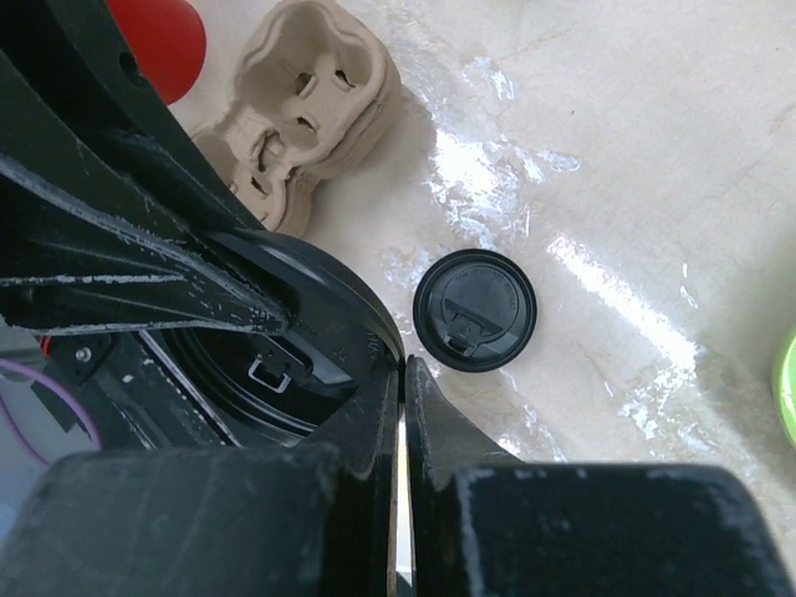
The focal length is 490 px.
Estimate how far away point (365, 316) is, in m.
0.139
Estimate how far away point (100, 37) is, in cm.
11.7
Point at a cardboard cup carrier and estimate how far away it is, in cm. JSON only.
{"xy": [311, 112], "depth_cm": 37.6}
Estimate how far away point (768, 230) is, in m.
0.327
